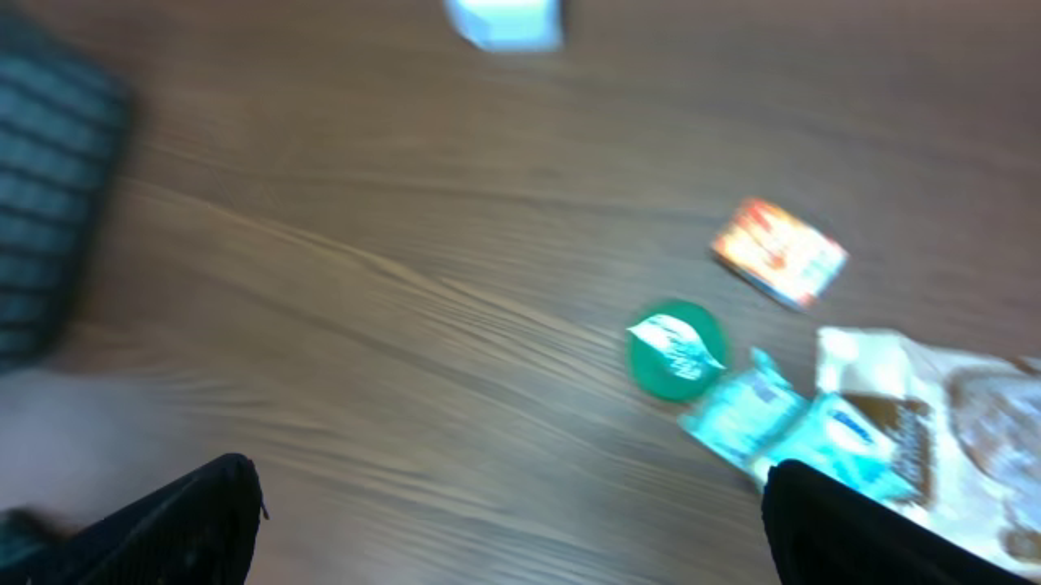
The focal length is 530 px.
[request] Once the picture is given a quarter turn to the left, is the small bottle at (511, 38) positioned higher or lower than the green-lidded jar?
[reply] lower
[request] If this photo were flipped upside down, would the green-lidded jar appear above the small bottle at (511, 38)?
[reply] yes
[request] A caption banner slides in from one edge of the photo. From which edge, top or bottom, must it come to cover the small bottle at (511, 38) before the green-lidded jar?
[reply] top
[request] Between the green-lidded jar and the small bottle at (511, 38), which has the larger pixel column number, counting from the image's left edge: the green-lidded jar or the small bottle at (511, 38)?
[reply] the green-lidded jar
